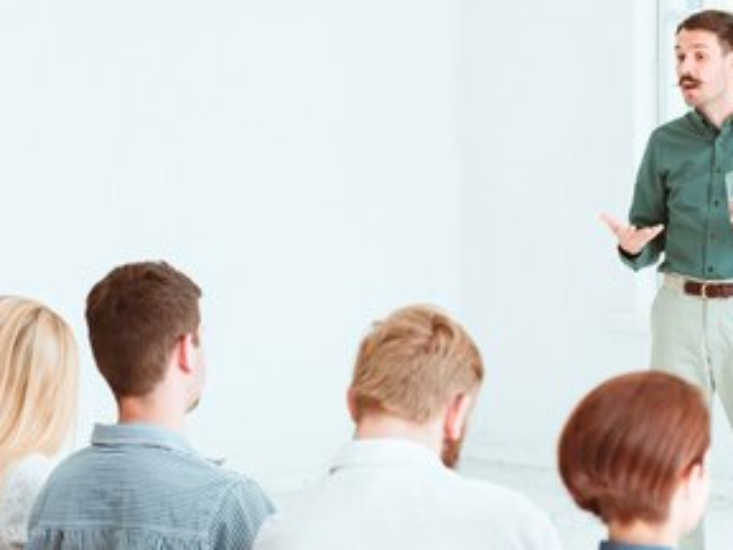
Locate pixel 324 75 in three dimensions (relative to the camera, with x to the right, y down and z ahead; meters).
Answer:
(-0.17, -0.82, 7.26)

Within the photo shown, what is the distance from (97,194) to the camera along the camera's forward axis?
6.47 metres

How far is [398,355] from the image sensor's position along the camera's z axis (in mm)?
2568

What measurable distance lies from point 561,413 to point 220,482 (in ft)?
15.4

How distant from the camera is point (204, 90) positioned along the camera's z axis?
6.83 metres

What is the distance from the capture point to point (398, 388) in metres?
2.53

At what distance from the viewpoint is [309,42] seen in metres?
7.20

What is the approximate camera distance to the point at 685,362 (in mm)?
4920

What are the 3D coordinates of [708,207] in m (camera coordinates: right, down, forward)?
(0.95, -0.19, 4.88)

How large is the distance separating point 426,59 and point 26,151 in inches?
80.8

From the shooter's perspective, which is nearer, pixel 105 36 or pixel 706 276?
pixel 706 276

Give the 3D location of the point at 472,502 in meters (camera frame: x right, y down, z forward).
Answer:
(0.14, 0.31, 2.42)

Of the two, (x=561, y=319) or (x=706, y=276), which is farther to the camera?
(x=561, y=319)

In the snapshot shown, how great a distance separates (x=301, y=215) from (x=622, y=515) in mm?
5123

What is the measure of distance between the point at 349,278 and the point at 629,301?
1.17 meters

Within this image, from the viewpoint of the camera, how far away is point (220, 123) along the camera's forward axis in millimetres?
6886

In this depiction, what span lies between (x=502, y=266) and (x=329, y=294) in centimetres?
79

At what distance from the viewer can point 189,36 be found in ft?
22.2

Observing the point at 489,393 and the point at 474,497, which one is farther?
the point at 489,393

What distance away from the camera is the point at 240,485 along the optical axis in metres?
2.82

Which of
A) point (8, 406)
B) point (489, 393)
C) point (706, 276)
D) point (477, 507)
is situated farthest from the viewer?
point (489, 393)

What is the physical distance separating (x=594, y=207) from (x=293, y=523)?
4.89 metres

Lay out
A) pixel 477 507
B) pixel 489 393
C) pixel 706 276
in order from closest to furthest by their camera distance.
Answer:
pixel 477 507
pixel 706 276
pixel 489 393
